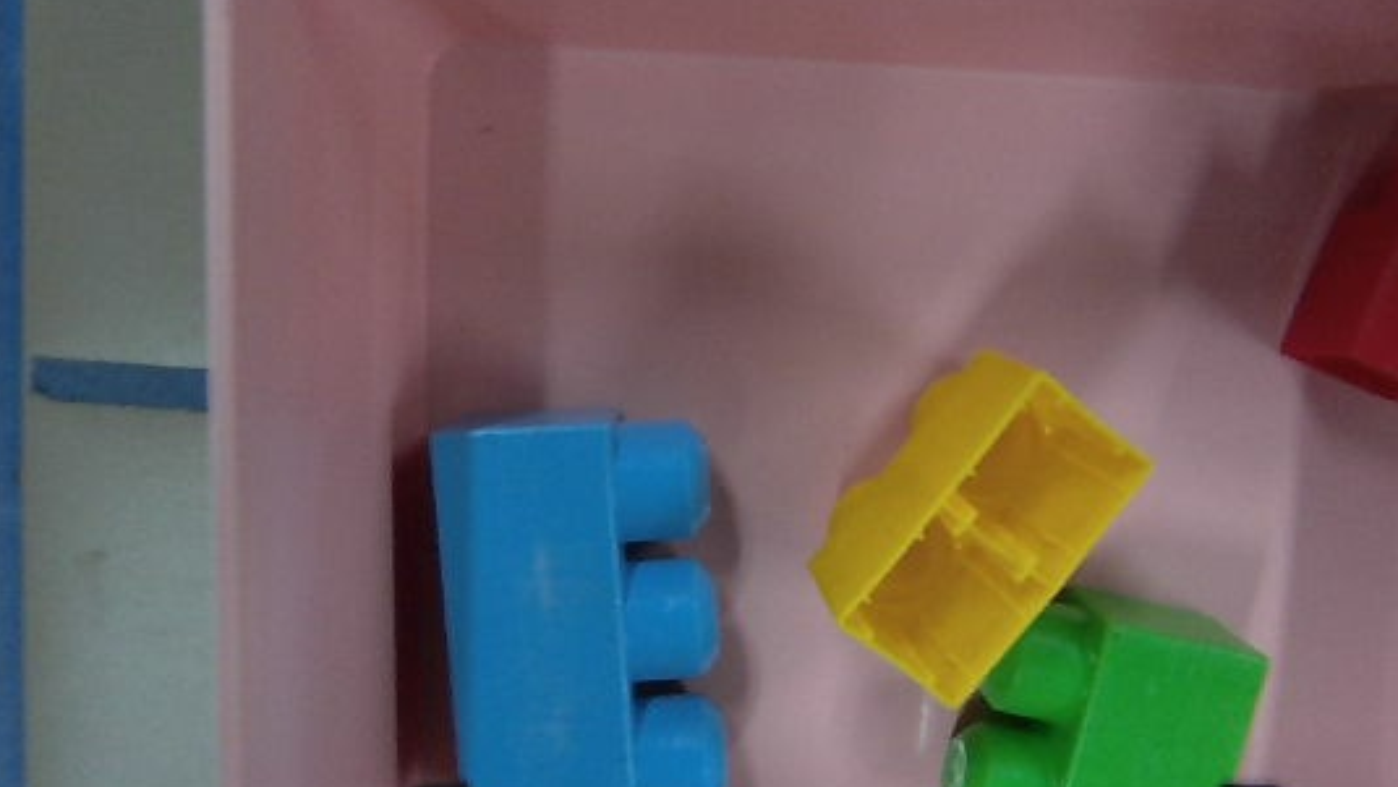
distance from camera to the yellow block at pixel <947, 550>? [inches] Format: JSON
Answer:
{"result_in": 10.8}
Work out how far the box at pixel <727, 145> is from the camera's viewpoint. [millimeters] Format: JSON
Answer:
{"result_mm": 294}
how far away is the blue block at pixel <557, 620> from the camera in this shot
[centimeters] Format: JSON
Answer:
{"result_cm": 26.6}
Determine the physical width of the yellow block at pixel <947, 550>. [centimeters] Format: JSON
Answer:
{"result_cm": 6.9}
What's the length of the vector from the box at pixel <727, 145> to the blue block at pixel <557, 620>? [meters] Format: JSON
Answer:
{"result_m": 0.119}
